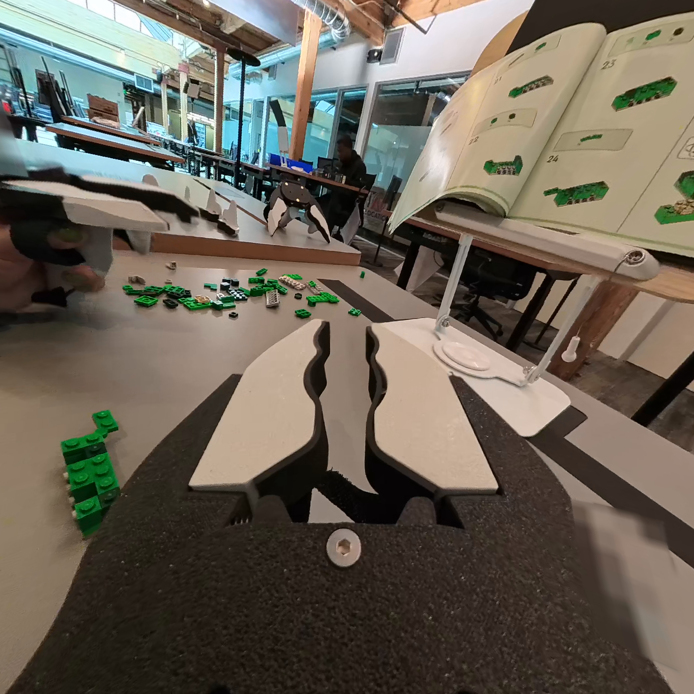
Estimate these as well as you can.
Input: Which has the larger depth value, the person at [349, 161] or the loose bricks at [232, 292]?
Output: The person.
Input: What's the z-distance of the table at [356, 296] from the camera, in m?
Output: 0.510 m.
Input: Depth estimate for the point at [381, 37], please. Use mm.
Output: 4583 mm.
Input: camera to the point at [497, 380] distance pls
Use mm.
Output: 353 mm.
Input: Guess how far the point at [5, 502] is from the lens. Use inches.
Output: 5.3 in.
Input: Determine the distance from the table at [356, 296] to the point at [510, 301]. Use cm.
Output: 373.5 cm.
